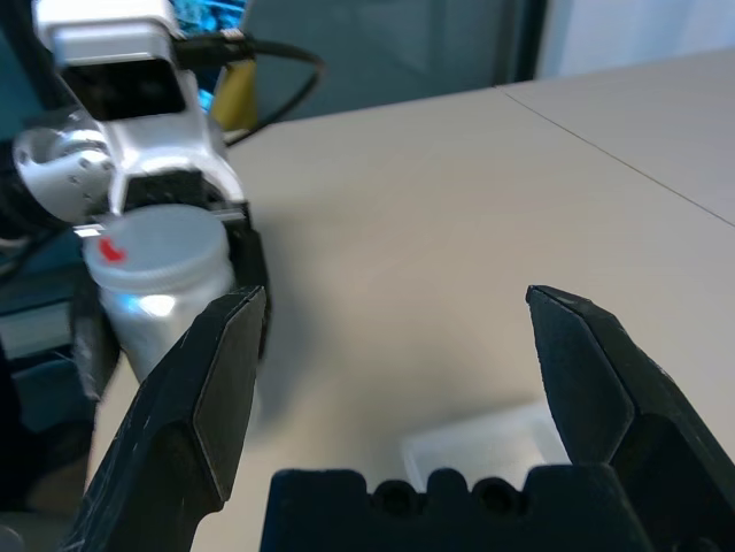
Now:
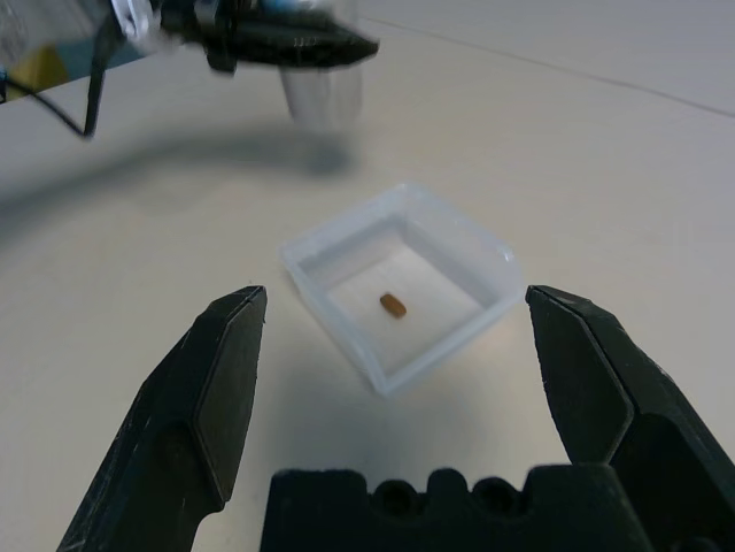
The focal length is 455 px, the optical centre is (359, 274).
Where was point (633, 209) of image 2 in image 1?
out of view
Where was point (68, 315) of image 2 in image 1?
hidden
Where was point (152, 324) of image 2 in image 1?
[243, 457]
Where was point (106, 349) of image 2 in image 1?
hidden
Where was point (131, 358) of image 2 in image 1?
hidden
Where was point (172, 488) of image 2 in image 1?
on the gripper
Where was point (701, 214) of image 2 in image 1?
out of view
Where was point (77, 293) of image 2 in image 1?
hidden
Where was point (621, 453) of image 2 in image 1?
on the gripper
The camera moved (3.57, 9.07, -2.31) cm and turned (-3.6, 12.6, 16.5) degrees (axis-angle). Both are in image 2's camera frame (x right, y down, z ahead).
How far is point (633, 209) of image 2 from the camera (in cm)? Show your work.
Match in image 1: out of view, so can't triangulate
Depth ~ 30.7 cm
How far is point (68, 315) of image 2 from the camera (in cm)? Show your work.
Match in image 1: hidden, so can't triangulate
Depth ~ 31.5 cm
